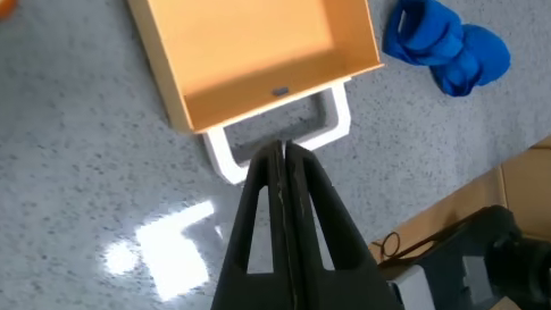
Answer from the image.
What's the distance from my viewpoint to the spot at (330, 13)?
a: 37.9 cm b: 17.8 cm c: 4.0 cm d: 8.4 cm
Answer: a: 37.9 cm
What's farther from the viewpoint: the spot at (369, 110) or the spot at (511, 124)?
a: the spot at (369, 110) b: the spot at (511, 124)
Answer: b: the spot at (511, 124)
how far away is the spot at (401, 202) from the camera in this shot
a: 46.4 cm b: 85.7 cm
Answer: a: 46.4 cm
I need to know which of the spot at (507, 178) and the spot at (462, 125) is farther from the camera.
a: the spot at (507, 178) b: the spot at (462, 125)
Answer: a: the spot at (507, 178)
